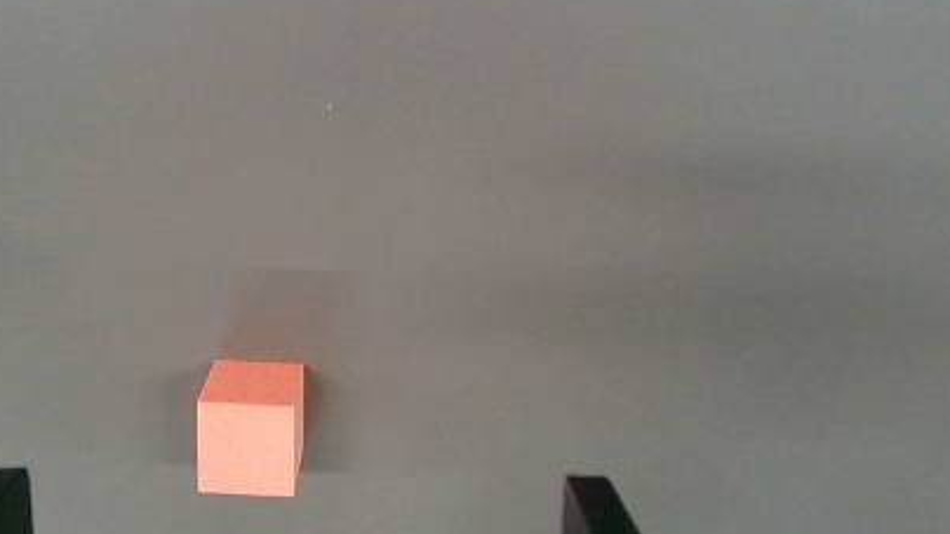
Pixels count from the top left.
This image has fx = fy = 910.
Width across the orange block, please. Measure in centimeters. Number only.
6.4
